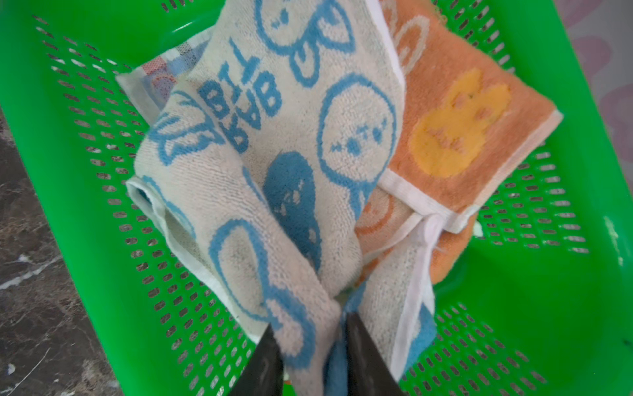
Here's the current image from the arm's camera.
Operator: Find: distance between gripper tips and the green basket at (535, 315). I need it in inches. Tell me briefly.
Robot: It's 6.5 inches.
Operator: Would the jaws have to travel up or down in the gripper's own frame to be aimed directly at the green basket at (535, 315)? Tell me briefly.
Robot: Move down.
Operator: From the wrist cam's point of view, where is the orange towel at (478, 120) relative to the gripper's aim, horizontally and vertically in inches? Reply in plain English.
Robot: Needs 3.7 inches to the right and 2.7 inches up to point at the orange towel at (478, 120).
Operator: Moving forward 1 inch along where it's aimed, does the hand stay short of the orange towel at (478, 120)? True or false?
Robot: true
